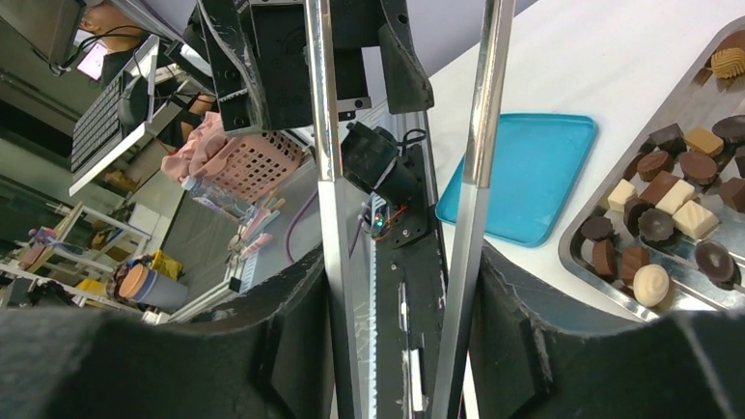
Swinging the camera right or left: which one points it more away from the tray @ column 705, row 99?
left
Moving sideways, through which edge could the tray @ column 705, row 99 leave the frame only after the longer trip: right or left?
left
